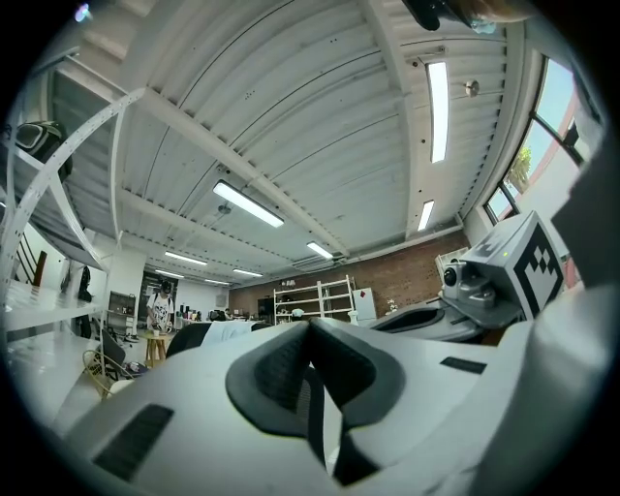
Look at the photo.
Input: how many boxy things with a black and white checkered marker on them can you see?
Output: there's just one, over on the right side.
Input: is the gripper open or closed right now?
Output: it looks closed, with the dark fingers meeting in the middle.
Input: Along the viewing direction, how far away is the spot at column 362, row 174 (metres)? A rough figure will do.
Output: 2.0 m.
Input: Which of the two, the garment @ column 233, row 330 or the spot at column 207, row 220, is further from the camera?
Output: The spot at column 207, row 220.
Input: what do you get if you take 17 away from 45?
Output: you get 28.
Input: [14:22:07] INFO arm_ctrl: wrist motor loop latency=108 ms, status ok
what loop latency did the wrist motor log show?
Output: it showed a latency of 108 ms.
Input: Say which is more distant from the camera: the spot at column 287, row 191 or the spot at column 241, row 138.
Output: The spot at column 287, row 191.
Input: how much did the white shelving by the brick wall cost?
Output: can't tell from a photo
